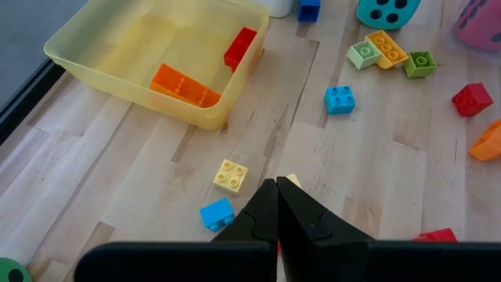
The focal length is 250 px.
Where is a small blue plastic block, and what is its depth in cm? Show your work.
Location: (216, 214)
Edges: (204, 222), (232, 209)
Span in the image = sqrt((232 - 204)**2 + (222 - 209)**2) = 31 px
Real span ~ 3.1 cm
Distance = focal length * real span / span in the image = 250 * 3.1 / 31 = 25.0 cm
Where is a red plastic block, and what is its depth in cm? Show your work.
Location: (472, 100)
Edges: (463, 88), (479, 111)
Span in the image = sqrt((479 - 463)**2 + (111 - 88)**2) = 28 px
Real span ~ 3.6 cm
Distance = focal length * real span / span in the image = 250 * 3.6 / 28 = 32.1 cm
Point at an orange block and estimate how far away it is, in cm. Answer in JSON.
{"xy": [486, 149], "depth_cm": 30.3}
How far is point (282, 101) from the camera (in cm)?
36.2
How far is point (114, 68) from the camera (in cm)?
39.3
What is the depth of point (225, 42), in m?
0.41
